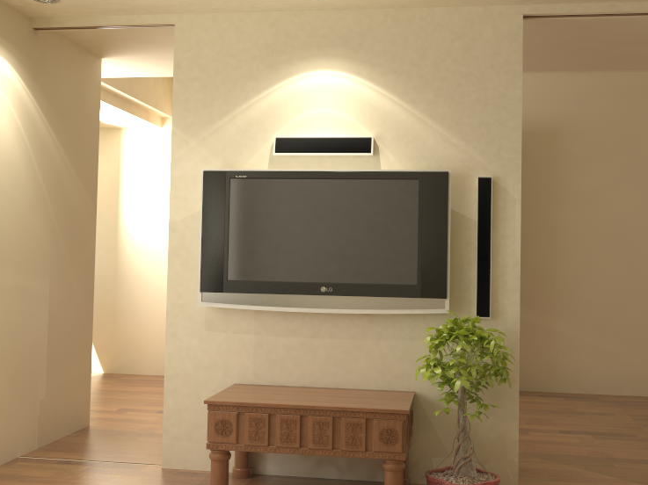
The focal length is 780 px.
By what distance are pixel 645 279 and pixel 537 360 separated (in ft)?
4.06

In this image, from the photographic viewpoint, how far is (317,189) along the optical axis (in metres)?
4.23

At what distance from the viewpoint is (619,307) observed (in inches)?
281

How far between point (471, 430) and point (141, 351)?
180 inches

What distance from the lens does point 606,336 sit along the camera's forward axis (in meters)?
7.15

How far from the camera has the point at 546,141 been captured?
7285 mm

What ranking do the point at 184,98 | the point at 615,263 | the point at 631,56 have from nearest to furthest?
the point at 184,98, the point at 631,56, the point at 615,263

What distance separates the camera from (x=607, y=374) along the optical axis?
7.15 metres

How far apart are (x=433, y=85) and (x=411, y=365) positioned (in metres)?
1.54

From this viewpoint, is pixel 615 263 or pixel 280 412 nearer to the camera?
pixel 280 412

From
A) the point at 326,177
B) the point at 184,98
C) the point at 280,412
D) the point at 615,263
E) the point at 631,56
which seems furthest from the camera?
the point at 615,263

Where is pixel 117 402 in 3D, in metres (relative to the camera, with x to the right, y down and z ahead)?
(-1.67, 1.30, 6.40)

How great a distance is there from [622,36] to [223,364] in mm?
3099

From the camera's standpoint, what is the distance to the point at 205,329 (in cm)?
444

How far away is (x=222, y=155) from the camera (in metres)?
4.44

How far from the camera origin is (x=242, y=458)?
4289 millimetres

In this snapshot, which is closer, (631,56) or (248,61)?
(248,61)

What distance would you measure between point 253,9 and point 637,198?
14.4 ft

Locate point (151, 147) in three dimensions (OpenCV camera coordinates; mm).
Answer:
(-1748, -970, 7948)

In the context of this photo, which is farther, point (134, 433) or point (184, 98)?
point (134, 433)

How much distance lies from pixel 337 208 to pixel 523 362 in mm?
3791

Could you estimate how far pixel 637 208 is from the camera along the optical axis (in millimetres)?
7131

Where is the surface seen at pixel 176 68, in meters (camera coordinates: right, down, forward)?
(-0.85, -1.00, 4.50)
